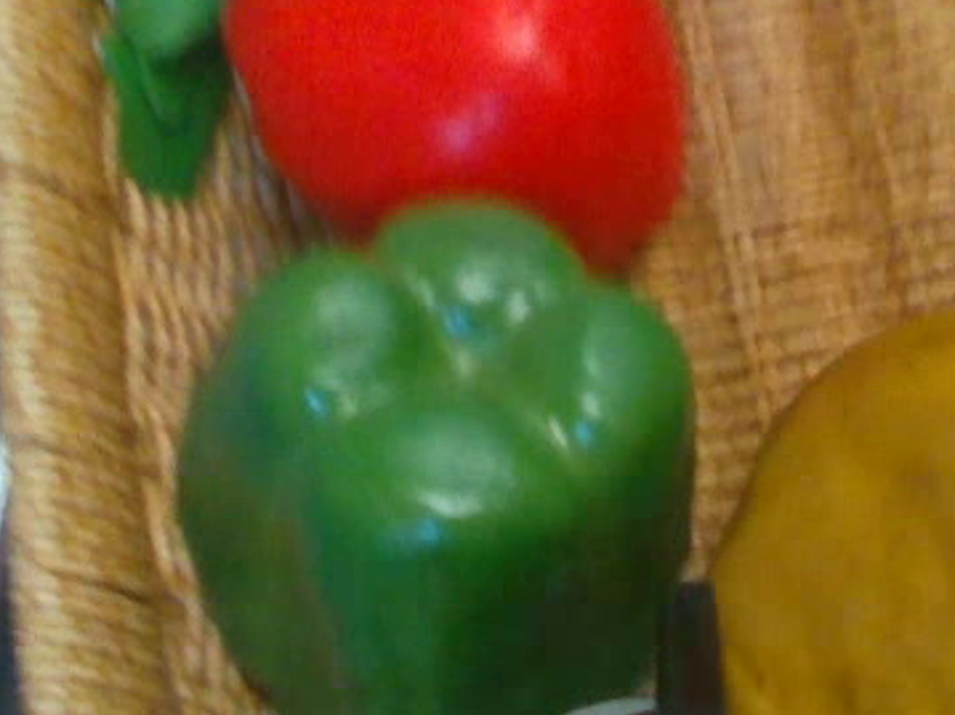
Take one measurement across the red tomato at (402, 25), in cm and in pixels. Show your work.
Physical size ≈ 7.4 cm
Edge pixels: (231, 0), (680, 68)
Size in the image = √((680 − 231)² + (68 − 0)²) = 454 px
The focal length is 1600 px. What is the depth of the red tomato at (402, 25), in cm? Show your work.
Depth = focal length × physical size ÷ size in the image = 1600 × 7.4 ÷ 454 = 26.1 cm
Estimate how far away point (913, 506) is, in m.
0.178
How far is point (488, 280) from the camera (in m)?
0.217
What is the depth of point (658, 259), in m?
0.290
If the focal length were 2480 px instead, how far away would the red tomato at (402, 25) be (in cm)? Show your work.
Depth = focal length × physical size ÷ size in the image = 2480 × 7.4 ÷ 454 = 40.4 cm
